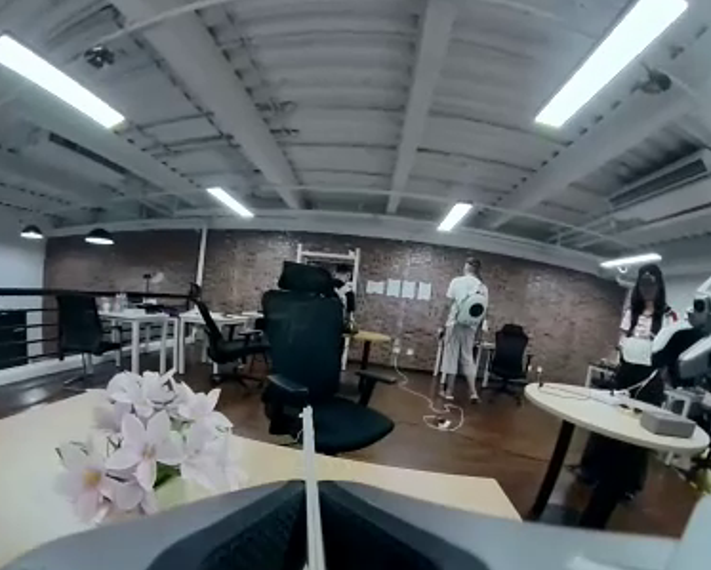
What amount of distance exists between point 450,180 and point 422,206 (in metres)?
0.99

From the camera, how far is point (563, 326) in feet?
15.99

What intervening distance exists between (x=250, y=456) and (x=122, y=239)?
5.91 meters

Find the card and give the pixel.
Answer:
(309, 508)

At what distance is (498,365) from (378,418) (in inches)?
126.46

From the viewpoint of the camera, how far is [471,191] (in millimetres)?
4058

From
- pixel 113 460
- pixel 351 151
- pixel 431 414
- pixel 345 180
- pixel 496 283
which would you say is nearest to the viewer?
pixel 113 460

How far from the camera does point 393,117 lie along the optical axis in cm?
270.6

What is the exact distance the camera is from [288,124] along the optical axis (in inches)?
114.20

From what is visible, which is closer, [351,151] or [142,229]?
[351,151]

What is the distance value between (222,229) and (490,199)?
445.2 cm

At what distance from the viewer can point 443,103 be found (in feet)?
8.03

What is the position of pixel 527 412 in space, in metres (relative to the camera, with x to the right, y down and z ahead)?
(2.204, 1.496, 3.229)

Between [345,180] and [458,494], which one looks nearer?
[458,494]

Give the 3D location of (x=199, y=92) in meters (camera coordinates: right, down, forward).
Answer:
(-1.119, -1.549, 1.866)

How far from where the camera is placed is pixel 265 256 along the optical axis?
490.3cm

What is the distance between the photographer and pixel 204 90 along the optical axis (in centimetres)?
185.1

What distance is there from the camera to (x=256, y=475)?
0.37m
